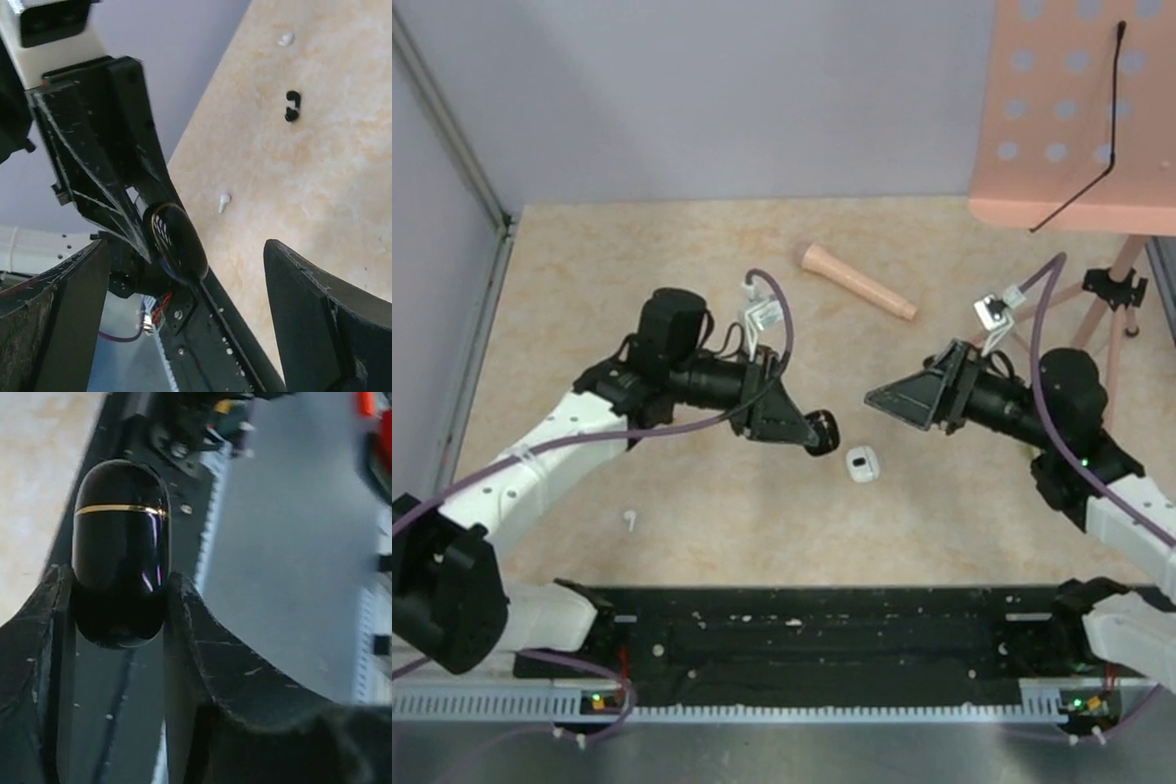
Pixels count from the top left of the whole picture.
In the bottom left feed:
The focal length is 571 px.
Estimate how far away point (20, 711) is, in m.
0.065
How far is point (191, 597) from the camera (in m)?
0.122
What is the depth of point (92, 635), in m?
0.128
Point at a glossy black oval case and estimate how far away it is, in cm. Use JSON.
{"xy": [120, 548], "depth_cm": 12.1}
